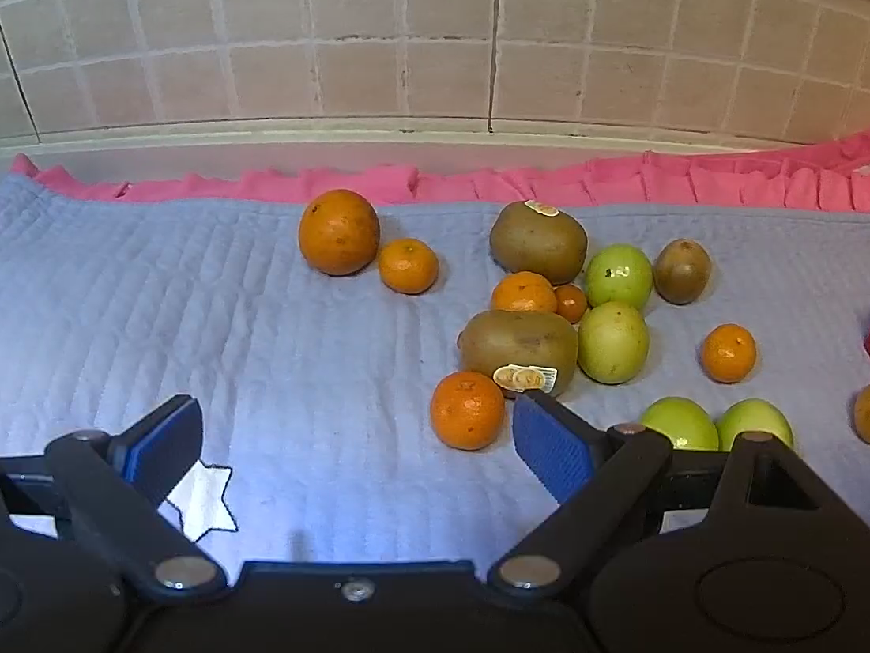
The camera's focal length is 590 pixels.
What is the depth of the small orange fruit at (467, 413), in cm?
31.4
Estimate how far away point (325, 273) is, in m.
0.41
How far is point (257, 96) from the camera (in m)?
0.50
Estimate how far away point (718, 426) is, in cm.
27.5
